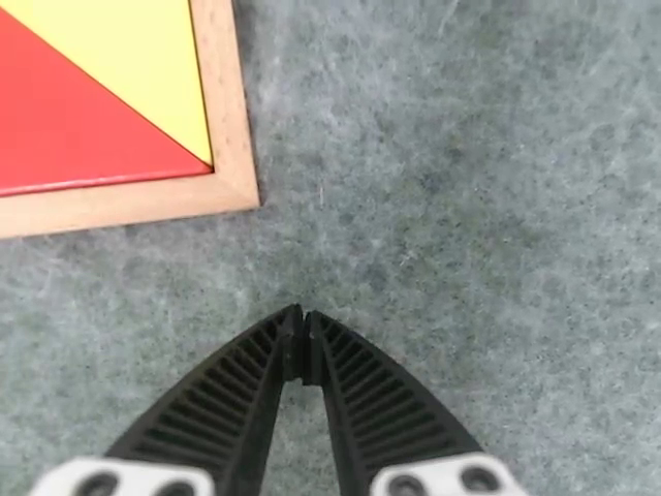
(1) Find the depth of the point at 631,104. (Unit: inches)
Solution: Roughly 5.6 in
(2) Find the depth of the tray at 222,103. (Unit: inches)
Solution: Roughly 4.6 in
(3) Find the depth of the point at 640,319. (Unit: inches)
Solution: Roughly 5.8 in
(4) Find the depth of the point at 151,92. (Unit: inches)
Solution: Roughly 4.5 in
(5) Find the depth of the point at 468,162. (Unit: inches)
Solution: Roughly 5.4 in
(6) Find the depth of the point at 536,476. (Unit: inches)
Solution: Roughly 5.7 in
